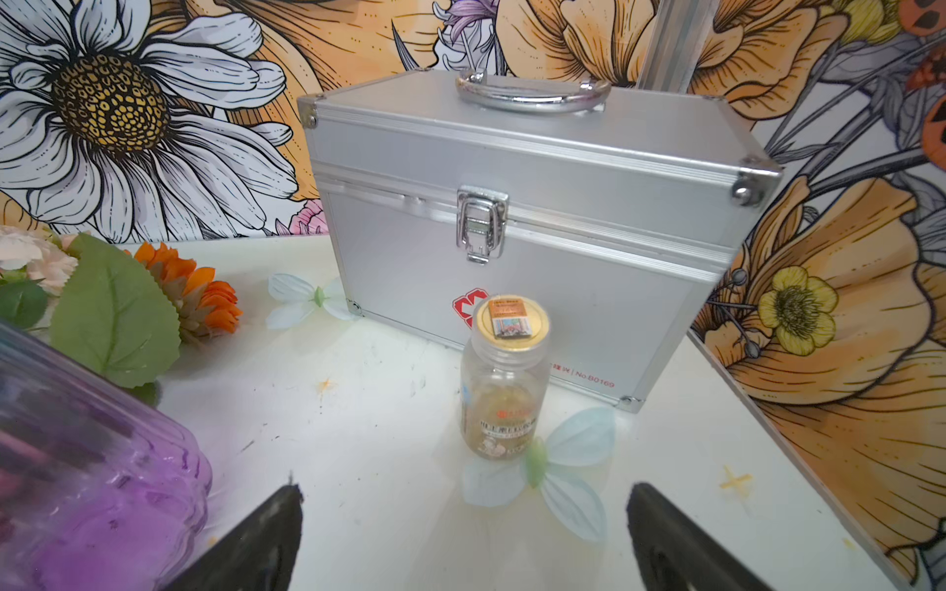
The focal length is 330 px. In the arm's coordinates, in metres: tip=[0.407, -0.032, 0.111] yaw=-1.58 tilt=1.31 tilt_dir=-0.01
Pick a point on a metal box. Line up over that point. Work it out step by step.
Metal box: pixel (599, 210)
Where the gripper would land: (463, 589)
Error right in the picture ≈ 0.066 m
Error up in the picture ≈ 0.119 m
Picture right, in the arm's axes = (cos(yaw), sin(yaw)) = (cos(-1.58), sin(-1.58)) = (-0.009, -1.000)
Picture up, in the arm's axes = (-sin(yaw), cos(yaw)) = (1.000, -0.009)
Move = error right × picture right + error up × picture up = 0.066 × (-0.009, -1.000) + 0.119 × (1.000, -0.009) = (0.118, -0.067) m
Goal = tip + move = (0.407, -0.032) + (0.118, -0.067) = (0.525, -0.099) m
Distance to move = √(0.118² + (-0.067)²) = 0.136 m
Lined up before moving (within 0.02 m)? 0.136 ≥ 0.02, so no
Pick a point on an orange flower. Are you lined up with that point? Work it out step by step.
Orange flower: pixel (202, 298)
Where the gripper would land: (463, 589)
Error right in the picture ≈ -0.200 m
Error up in the picture ≈ 0.152 m
Picture right, in the arm's axes = (cos(yaw), sin(yaw)) = (cos(-1.58), sin(-1.58)) = (-0.009, -1.000)
Picture up, in the arm's axes = (-sin(yaw), cos(yaw)) = (1.000, -0.009)
Move = error right × picture right + error up × picture up = -0.200 × (-0.009, -1.000) + 0.152 × (1.000, -0.009) = (0.154, 0.199) m
Goal = tip + move = (0.407, -0.032) + (0.154, 0.199) = (0.561, 0.167) m
Distance to move = √(0.154² + 0.199²) = 0.252 m
Lined up (within 0.02 m)? 0.252 ≥ 0.02, so no
